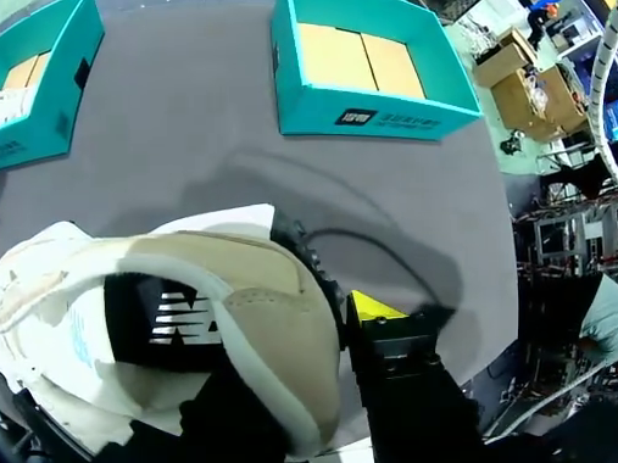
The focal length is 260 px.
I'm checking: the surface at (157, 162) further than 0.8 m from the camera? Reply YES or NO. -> NO.
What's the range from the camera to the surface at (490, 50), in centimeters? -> ~170.1 cm.
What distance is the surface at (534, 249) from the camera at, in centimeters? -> ~160.9 cm.
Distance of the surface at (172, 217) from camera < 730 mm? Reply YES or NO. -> YES.
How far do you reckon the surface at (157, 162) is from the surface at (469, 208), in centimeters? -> ~64.9 cm.
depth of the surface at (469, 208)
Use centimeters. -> ~52.9 cm.
